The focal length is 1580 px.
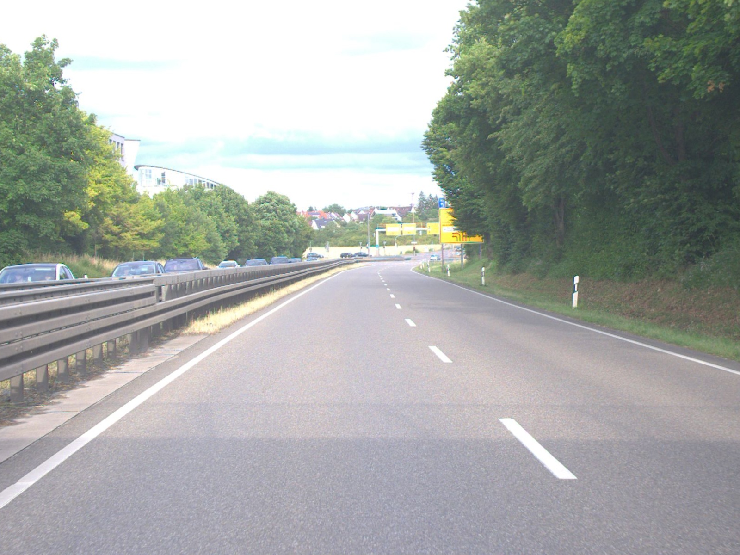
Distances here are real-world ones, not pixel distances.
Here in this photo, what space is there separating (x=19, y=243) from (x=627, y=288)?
31.8 m

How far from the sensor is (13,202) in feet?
240

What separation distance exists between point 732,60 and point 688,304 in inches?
528

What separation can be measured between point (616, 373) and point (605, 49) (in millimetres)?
18406

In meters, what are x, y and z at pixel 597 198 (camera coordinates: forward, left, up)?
(67.09, -9.61, 3.34)

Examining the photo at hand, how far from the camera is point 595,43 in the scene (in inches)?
1434

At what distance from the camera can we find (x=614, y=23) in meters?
37.1

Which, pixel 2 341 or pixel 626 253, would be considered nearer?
pixel 2 341

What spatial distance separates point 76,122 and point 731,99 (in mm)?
43294

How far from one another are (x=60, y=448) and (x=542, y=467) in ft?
12.4

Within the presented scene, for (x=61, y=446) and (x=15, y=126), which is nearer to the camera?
(x=61, y=446)

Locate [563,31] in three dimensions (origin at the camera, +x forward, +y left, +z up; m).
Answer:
(43.68, -5.33, 6.73)

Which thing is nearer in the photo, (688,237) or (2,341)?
(2,341)

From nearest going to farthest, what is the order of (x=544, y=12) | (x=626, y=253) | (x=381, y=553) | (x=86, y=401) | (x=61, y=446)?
(x=381, y=553) → (x=61, y=446) → (x=86, y=401) → (x=544, y=12) → (x=626, y=253)

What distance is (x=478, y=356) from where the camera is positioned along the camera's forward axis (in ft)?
78.3

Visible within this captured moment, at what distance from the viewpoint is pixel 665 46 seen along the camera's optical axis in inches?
1308

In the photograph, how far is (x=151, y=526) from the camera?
881cm

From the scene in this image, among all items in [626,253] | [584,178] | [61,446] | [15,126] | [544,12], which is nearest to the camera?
[61,446]

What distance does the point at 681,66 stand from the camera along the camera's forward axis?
3369cm

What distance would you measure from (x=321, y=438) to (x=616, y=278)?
163 feet

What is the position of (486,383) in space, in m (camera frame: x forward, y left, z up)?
(18.64, -1.37, -1.23)

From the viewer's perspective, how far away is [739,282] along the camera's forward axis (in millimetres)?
41305

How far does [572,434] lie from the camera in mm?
13420
